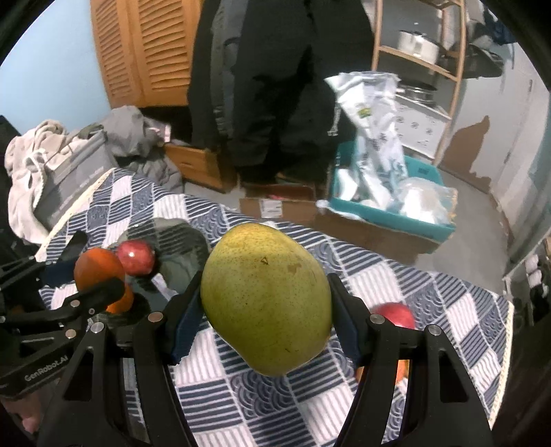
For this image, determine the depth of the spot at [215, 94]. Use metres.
The camera sees the spot at [215, 94] at a depth of 0.500 metres.
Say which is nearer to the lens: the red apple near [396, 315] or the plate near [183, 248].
Comparing the red apple near [396, 315] and the plate near [183, 248], the smaller distance from the camera belongs to the red apple.
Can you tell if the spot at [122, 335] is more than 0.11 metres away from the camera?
No.
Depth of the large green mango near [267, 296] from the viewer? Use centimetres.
The large green mango near [267, 296] appears at a camera distance of 7.7 centimetres.
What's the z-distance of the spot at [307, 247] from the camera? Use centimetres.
From the lens, the spot at [307, 247] is about 33.6 centimetres away.
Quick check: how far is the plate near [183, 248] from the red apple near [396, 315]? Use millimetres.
The Euclidean distance from the plate near [183, 248] to the red apple near [396, 315] measures 352 millimetres.
